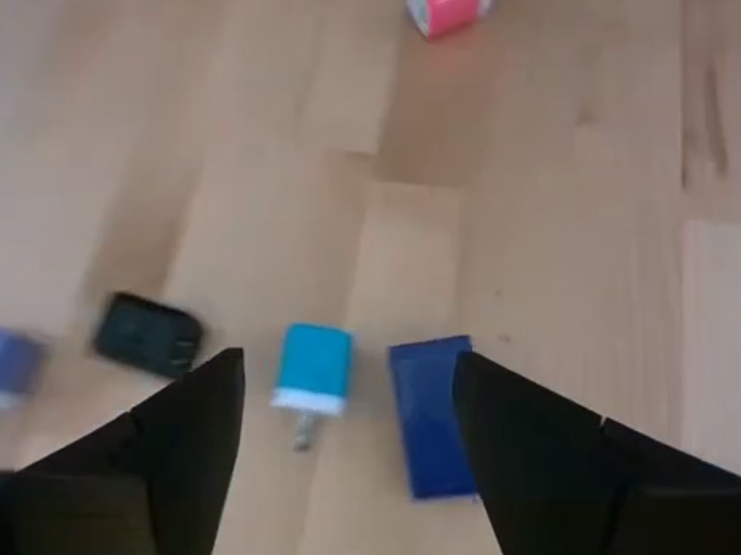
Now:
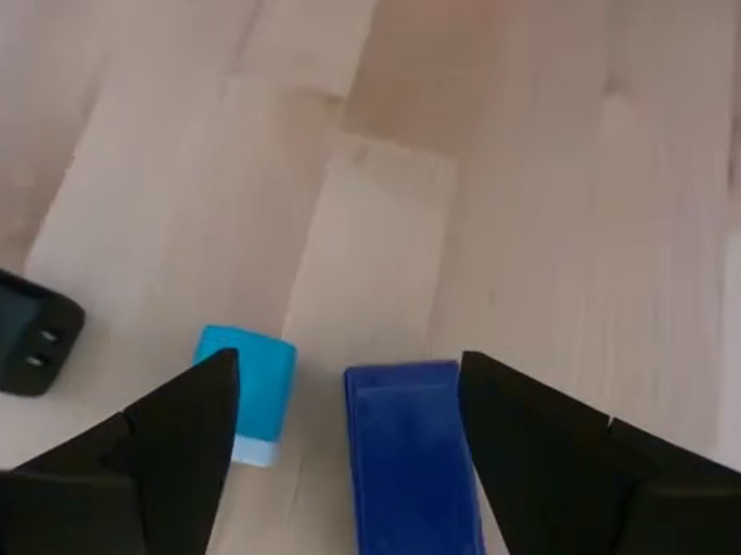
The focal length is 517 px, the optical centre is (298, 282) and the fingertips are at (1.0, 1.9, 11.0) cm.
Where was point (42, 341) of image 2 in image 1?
[181, 347]
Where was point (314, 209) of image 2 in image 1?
[359, 237]
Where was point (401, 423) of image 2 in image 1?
[431, 384]
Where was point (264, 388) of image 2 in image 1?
[330, 363]
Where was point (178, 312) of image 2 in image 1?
[269, 316]
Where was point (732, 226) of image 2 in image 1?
[687, 216]
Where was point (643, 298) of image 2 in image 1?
[616, 279]
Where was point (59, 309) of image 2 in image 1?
[189, 325]
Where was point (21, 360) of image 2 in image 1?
[168, 362]
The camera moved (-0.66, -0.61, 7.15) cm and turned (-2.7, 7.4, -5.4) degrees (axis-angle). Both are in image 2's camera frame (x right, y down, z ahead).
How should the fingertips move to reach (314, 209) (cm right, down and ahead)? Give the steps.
Same point in image 1: (359, 237)
Lens distortion: small
Corrected for the turn = (359, 237) rotated by (2.7, -7.4, 5.4) degrees = (297, 216)
Shift in x = 297 - 314 = -17 px
Pixels from centre = 297 - 298 = -1 px
Depth = (focal length × move right - pixels from centre × move ahead) / shift = (517 × (-0.66) - (-1) × 7.15) / (-17) = (-341.22 - (-7.15)) / (-17) = -334.07 / (-17) = 19.7 cm
Right of the camera = (x - centre x) × depth / focal length = (314 - 298) × 19.7 / 517 = 0.6 cm
Down from the camera = (y - centre y) × depth / focal length = (209 - 282) × 19.7 / 517 = -2.8 cm
From the fingertips = (right, down, depth) - fingertips = (0.6, -2.8, 19.7) - (1.0, 1.9, 11.0) = (-0.4, -4.7, 8.7) cm
Between the fingers? no
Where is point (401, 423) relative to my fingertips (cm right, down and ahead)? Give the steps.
Same point in image 1: (431, 384)
Lens distortion: small
Corrected for the turn = (431, 384) rotated by (2.7, -7.4, 5.4) degrees = (352, 365)
Shift in y = 365 - 423 = -58 px
Pixels from centre = 365 - 282 = 83 px
Depth = (focal length × move down - pixels from centre × move ahead) / shift = (517 × (-0.61) - 83 × 7.15) / (-58) = (-315.37 - 593.45) / (-58) = -908.82 / (-58) = 15.7 cm
Right of the camera = (x - centre x) × depth / focal length = (401 - 298) × 15.7 / 517 = 3.1 cm
Down from the camera = (y - centre y) × depth / focal length = (423 - 282) × 15.7 / 517 = 4.3 cm
From the fingertips = (right, down, depth) - fingertips = (3.1, 4.3, 15.7) - (1.0, 1.9, 11.0) = (2.1, 2.4, 4.7) cm
Between the fingers? no
